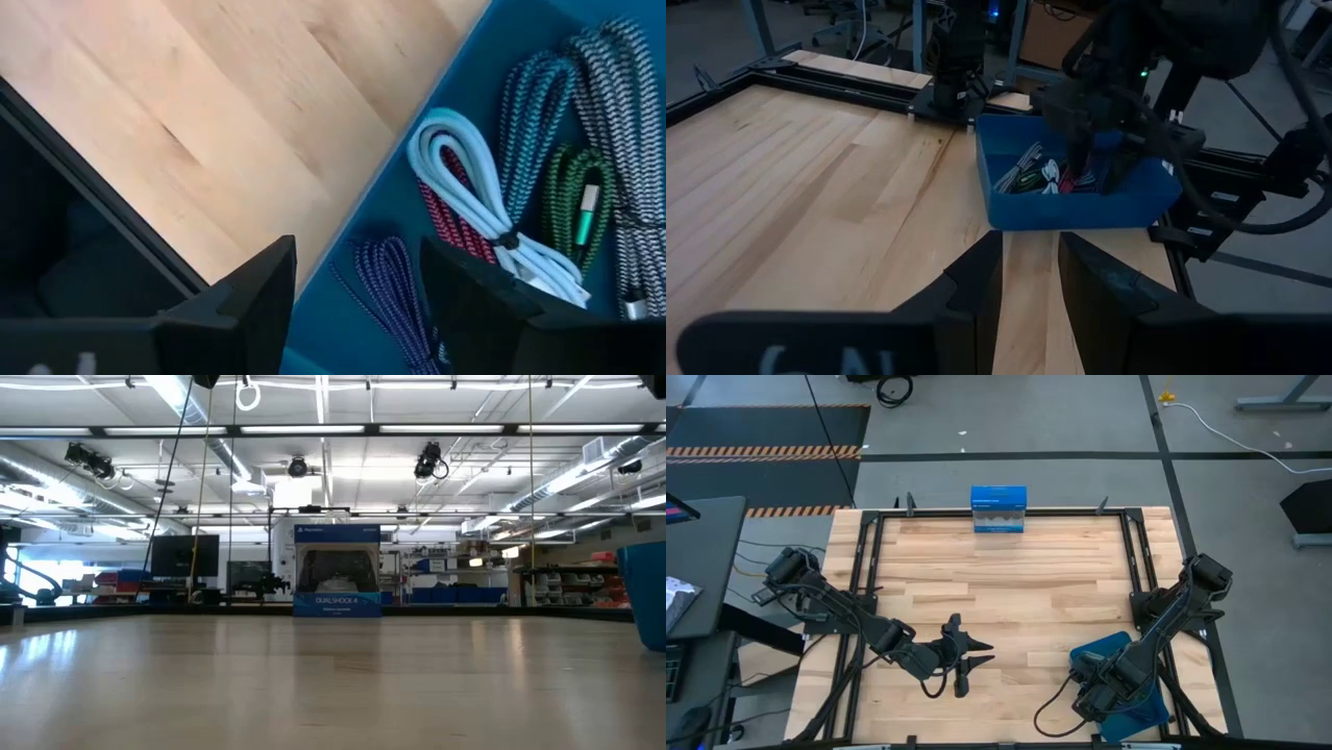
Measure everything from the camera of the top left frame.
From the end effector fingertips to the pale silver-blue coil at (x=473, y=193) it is 6.6 cm.
